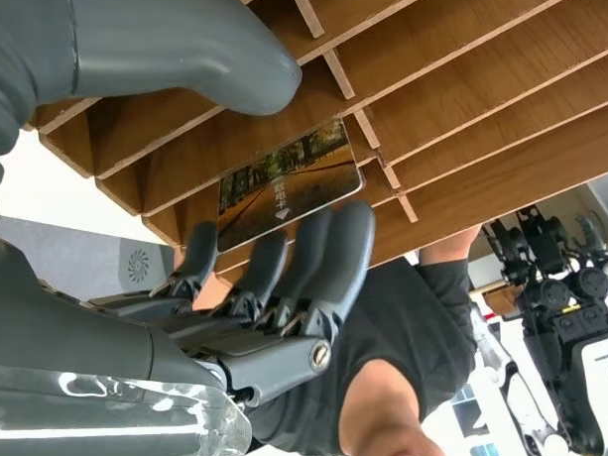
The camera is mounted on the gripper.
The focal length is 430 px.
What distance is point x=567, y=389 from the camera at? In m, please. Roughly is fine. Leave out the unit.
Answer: 1.61
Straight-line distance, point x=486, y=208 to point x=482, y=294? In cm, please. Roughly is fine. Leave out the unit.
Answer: 233
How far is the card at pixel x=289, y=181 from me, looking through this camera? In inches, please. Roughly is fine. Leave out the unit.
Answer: 6
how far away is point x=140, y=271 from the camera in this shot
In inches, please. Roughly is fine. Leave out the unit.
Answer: 44
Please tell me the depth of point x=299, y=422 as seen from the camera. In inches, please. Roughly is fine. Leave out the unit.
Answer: 27
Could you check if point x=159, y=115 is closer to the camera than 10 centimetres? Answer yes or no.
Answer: no
